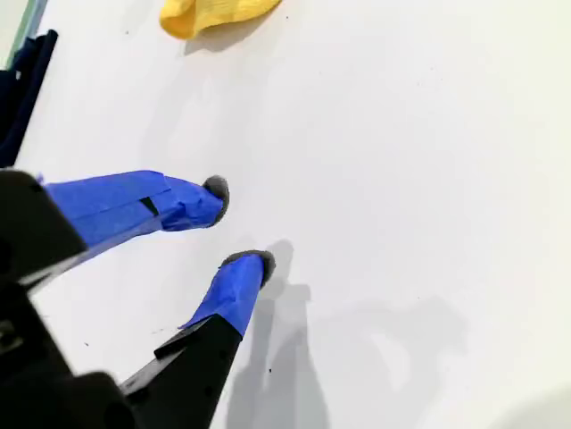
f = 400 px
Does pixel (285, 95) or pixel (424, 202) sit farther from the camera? pixel (285, 95)
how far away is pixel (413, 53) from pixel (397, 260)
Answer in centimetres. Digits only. 8.1
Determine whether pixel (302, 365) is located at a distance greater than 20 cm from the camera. Nope.
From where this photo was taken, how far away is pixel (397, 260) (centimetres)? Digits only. 14.2
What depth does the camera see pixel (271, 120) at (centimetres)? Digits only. 20.2
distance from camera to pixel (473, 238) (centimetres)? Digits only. 12.7
